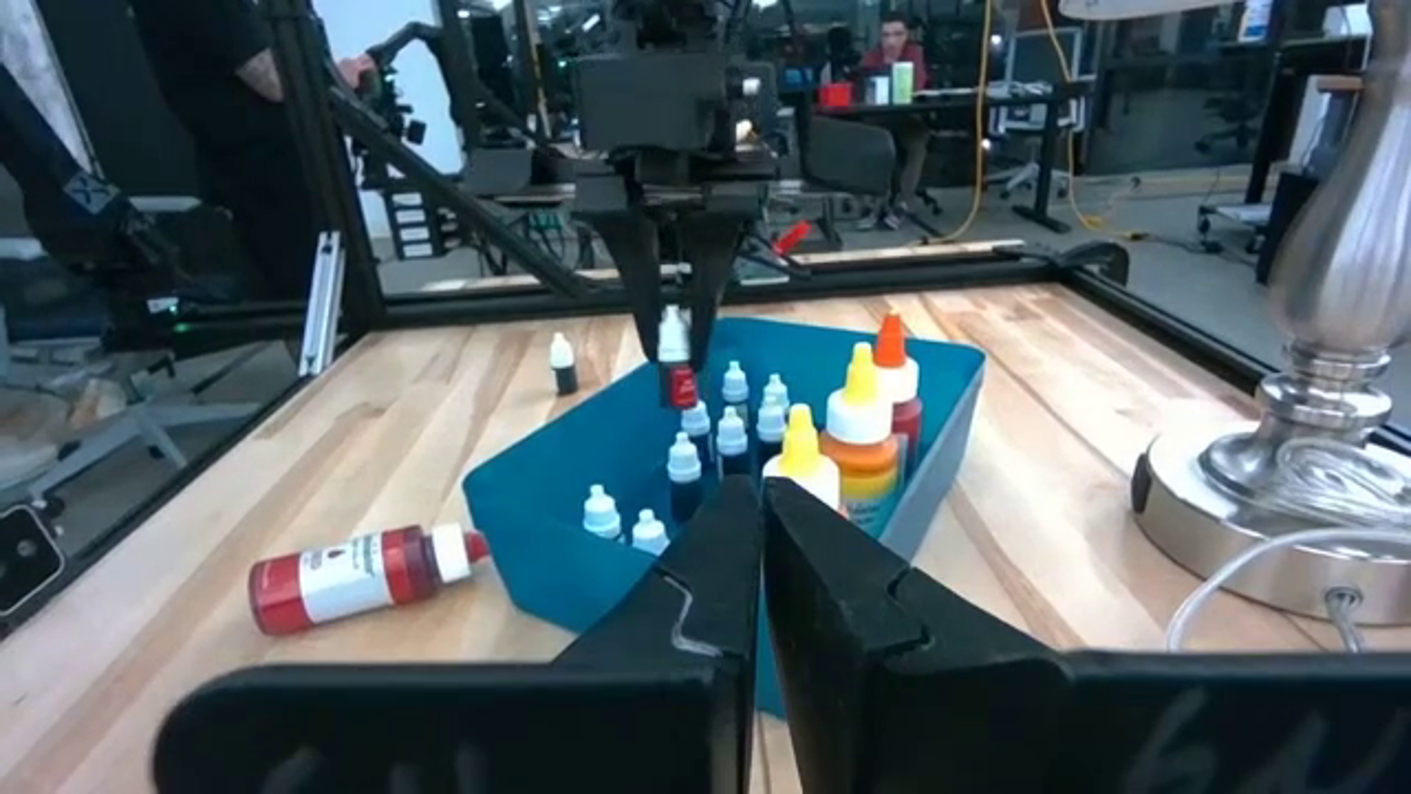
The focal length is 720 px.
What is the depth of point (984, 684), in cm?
4.5
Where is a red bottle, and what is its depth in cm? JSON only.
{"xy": [389, 570], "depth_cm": 32.9}
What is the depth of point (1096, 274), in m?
0.703
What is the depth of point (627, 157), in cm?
30.4
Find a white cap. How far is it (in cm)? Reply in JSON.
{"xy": [600, 508], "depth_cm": 34.2}
